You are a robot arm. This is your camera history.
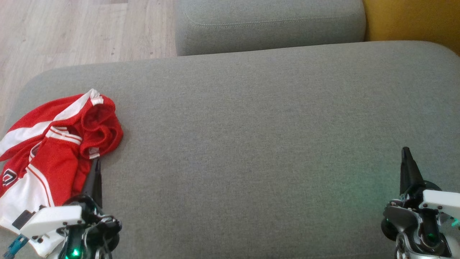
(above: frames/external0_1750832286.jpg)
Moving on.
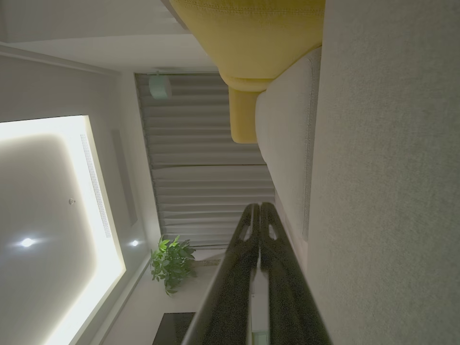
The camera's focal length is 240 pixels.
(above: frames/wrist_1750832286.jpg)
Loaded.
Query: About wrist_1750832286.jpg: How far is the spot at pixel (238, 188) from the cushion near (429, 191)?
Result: Around 3.96 metres.
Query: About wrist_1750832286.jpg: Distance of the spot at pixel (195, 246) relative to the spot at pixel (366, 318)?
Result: Around 4.49 metres.
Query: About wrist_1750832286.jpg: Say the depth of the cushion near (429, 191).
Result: Around 0.14 metres.
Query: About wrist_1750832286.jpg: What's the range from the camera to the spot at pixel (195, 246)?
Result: Around 4.44 metres.
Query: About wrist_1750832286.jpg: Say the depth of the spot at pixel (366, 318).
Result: Around 0.20 metres.
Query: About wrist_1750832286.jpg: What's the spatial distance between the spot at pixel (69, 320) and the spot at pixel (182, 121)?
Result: Around 2.92 metres.
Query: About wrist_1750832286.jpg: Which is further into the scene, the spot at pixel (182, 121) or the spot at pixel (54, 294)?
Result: The spot at pixel (182, 121).
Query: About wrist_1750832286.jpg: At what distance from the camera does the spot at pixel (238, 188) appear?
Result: Around 4.08 metres.
